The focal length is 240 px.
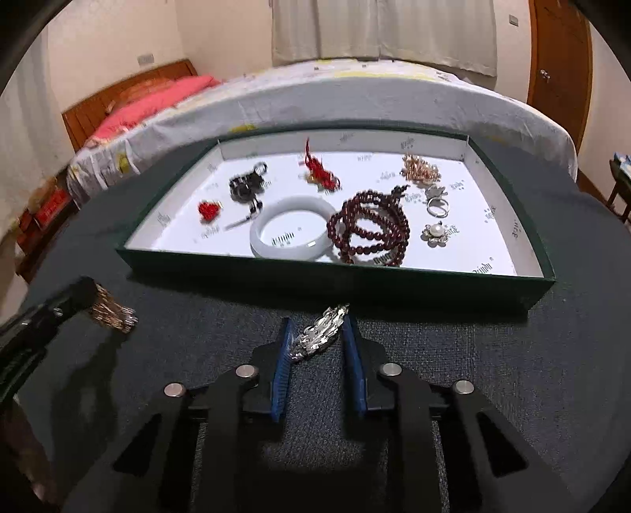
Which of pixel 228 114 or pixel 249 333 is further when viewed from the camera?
pixel 228 114

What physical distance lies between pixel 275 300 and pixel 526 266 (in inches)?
6.83

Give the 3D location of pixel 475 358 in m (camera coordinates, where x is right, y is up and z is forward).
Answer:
(0.086, -0.052, 0.106)

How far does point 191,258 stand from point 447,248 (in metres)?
0.172

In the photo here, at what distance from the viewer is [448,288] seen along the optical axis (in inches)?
4.33

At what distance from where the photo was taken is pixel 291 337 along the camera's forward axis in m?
0.112

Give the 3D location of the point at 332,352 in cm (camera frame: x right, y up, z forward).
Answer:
(0.7, -4.7, 12.2)

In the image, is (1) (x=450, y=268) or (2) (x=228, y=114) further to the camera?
(2) (x=228, y=114)

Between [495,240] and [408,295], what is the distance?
0.345 feet

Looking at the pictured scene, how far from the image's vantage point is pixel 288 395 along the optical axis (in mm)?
110

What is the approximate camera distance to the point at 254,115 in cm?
46.3

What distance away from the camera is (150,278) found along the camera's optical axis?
17.2 cm

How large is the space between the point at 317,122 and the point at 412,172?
320 mm

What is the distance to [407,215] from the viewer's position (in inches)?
7.16

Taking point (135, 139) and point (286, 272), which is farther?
point (135, 139)

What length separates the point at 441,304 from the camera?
12.4 centimetres

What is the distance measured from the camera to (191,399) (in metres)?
0.063
